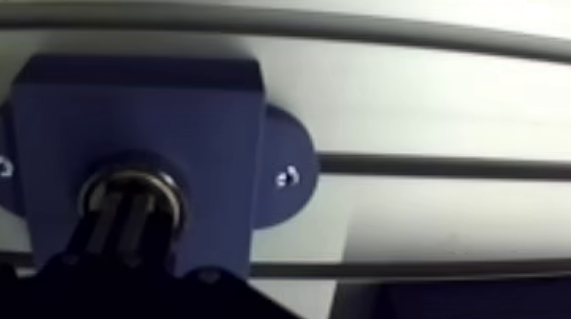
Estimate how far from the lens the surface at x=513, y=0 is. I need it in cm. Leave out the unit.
19.1
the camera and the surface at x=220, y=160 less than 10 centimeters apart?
No.
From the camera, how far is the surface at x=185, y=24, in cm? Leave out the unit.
18.9
